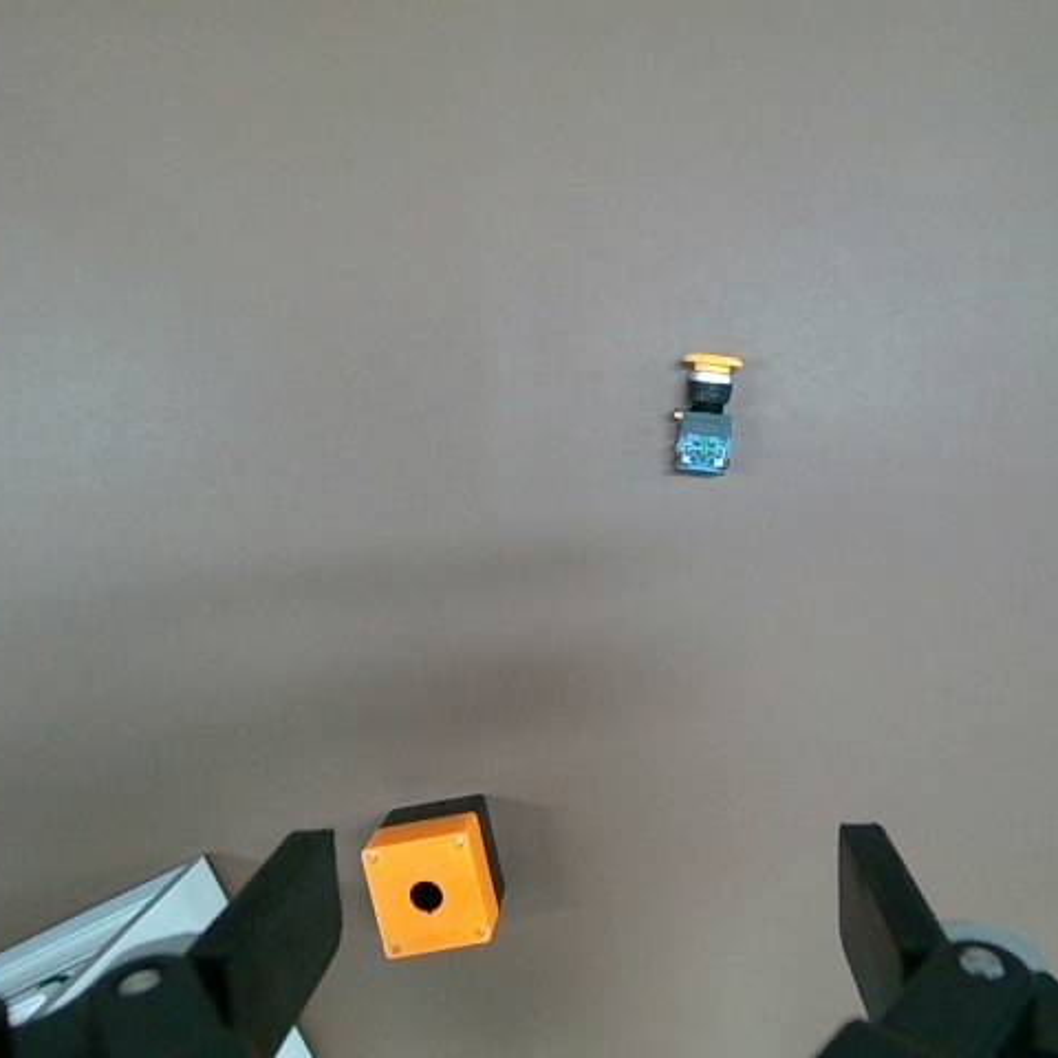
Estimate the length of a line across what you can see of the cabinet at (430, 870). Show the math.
Actual size ≈ 9.6 cm
Opposite edges: (420, 808), (444, 951)
Size in the image = √((444 - 420)² + (951 - 808)²) = 145 px
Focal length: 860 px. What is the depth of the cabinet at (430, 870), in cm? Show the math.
Distance from the camera = focal length · actual size / size in the image = 860 · 9.6 / 145 = 56.9 cm
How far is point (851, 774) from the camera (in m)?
0.61
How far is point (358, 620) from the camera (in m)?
0.60
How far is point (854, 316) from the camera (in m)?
0.58
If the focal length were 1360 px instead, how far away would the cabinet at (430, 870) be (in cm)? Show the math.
Distance from the camera = focal length · actual size / size in the image = 1360 · 9.6 / 145 = 90.0 cm
